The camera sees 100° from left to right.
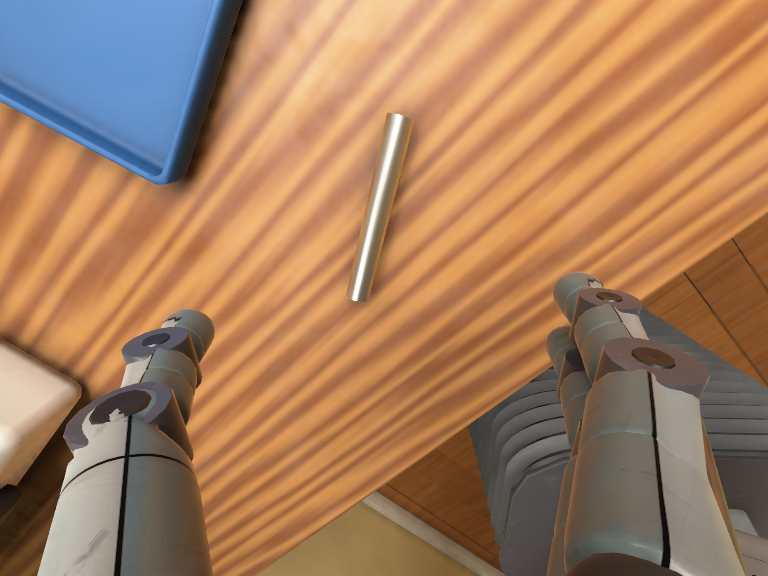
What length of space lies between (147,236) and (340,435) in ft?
0.873

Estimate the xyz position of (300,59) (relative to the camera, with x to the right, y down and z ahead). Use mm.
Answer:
(-57, -155, 218)

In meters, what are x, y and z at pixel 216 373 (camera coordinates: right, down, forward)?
(-0.167, 0.085, 0.321)

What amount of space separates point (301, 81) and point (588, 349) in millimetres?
239

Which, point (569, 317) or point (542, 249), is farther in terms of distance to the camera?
point (542, 249)

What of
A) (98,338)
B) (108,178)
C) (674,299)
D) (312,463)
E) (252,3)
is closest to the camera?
(252,3)

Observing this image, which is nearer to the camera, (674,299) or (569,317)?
(569,317)

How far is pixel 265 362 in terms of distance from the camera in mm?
315

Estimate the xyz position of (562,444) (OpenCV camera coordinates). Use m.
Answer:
(0.246, 0.216, 0.444)

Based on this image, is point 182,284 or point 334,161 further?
point 182,284

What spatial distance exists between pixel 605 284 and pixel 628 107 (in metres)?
0.136

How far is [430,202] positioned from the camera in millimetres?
253

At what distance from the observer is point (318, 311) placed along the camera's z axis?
11.51 inches

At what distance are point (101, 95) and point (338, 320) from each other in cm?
23.6

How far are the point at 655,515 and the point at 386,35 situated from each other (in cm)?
26.2

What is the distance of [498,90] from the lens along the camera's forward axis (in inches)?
8.79

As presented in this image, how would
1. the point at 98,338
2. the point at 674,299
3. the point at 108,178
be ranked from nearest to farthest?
the point at 108,178 < the point at 98,338 < the point at 674,299

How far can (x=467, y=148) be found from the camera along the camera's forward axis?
23.8cm

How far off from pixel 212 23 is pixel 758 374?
1908 millimetres

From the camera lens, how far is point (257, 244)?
0.882 feet

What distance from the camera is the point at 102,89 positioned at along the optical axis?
22.1cm

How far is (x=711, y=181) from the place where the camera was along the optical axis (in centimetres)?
24.4

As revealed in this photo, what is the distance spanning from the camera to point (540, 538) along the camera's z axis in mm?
474
